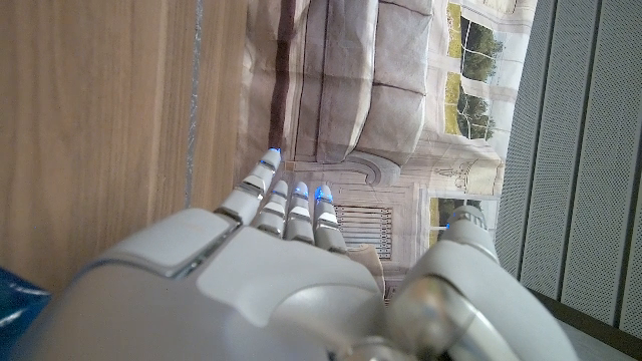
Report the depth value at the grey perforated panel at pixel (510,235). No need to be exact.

1283 mm.

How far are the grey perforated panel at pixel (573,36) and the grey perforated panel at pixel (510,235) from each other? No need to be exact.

991 mm.

